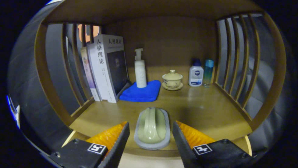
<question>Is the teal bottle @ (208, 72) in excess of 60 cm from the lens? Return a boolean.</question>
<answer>false</answer>
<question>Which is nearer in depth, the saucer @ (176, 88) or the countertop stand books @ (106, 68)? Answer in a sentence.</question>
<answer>That's the countertop stand books.</answer>
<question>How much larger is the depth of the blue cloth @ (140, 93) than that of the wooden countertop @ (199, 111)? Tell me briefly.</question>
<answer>by 10.6 cm</answer>
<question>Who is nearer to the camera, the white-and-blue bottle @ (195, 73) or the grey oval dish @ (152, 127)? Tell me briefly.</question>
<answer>Should be the grey oval dish.</answer>
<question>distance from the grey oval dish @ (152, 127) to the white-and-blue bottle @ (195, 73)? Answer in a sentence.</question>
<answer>They're about 32.0 cm apart.</answer>
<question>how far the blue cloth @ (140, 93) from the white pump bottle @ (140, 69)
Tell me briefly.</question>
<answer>roughly 11.9 cm</answer>
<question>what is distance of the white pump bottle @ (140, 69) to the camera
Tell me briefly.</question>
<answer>40.7 cm, roughly.</answer>
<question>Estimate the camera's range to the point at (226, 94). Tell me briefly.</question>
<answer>28.1 cm.</answer>
